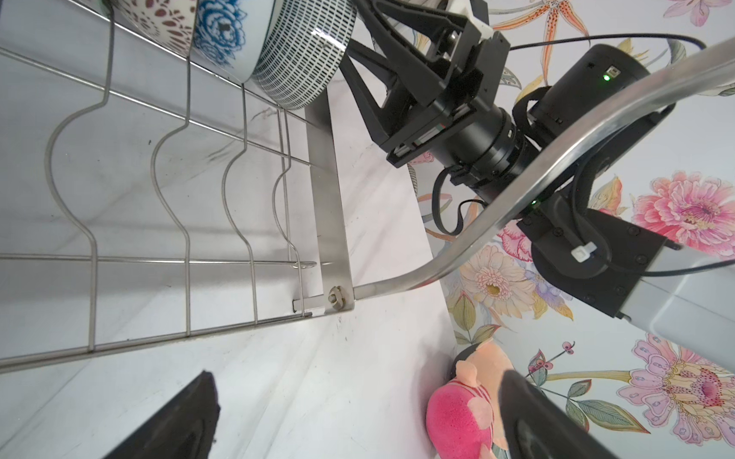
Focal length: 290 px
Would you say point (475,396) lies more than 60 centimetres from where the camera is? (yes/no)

no

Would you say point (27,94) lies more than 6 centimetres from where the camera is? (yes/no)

yes

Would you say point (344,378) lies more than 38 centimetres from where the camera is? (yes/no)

no

